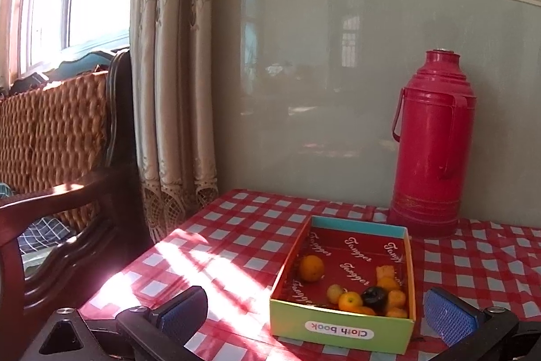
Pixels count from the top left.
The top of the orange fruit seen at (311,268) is 38 millimetres above the table.
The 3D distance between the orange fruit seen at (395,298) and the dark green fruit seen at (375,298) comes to 28 millimetres.
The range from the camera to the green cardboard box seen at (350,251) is 565 millimetres.
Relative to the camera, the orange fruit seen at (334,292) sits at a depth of 425 millimetres.
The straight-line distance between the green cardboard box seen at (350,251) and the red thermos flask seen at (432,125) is 264 millimetres.
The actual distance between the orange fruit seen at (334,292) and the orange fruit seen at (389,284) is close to 80 millimetres.
